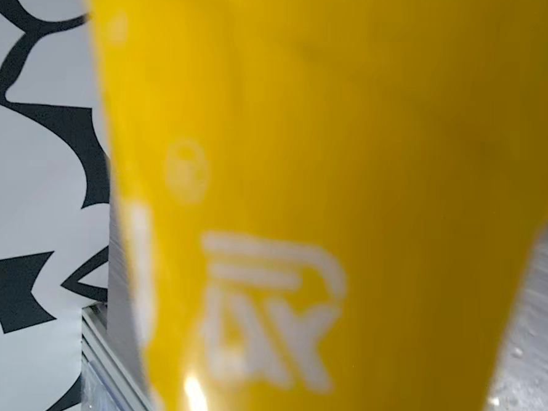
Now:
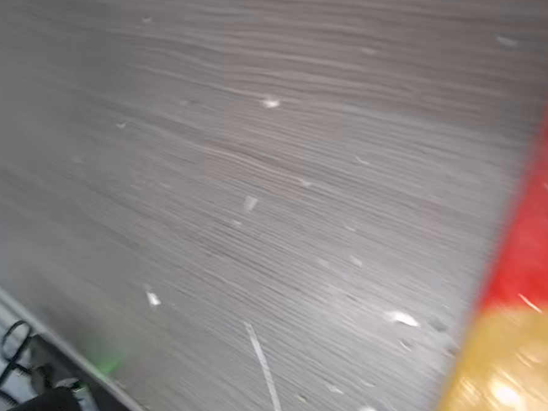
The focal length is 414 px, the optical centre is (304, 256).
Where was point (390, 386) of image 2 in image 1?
out of view
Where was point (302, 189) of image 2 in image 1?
out of view
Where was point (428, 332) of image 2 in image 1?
out of view
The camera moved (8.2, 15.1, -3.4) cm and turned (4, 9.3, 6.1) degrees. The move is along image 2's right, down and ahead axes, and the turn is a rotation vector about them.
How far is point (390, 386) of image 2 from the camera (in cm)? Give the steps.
Same point in image 1: out of view, so can't triangulate
Depth by eye ≈ 23.4 cm
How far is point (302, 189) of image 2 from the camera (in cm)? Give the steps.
Same point in image 1: out of view, so can't triangulate
Depth by eye ≈ 24.1 cm
